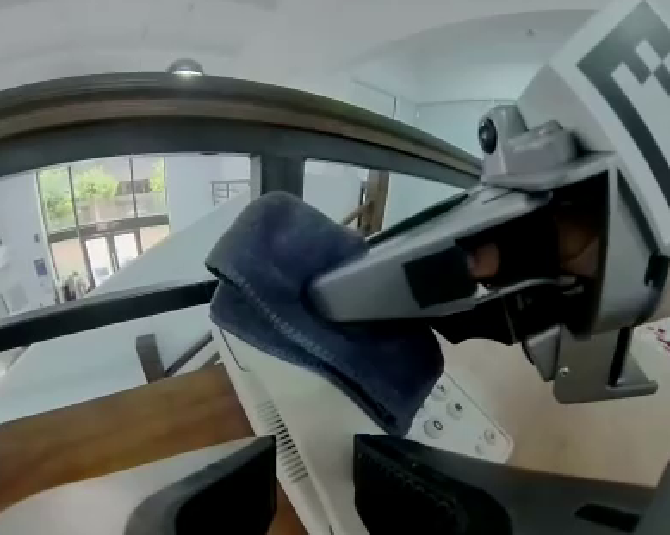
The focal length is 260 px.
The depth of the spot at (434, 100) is 463 cm.
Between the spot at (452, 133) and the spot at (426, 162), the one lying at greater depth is the spot at (452, 133).
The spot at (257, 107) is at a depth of 23 cm.
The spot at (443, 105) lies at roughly 453 cm from the camera.
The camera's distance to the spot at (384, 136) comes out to 34 cm.
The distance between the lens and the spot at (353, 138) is 32 cm.
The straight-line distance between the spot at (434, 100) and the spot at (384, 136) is 560 cm.
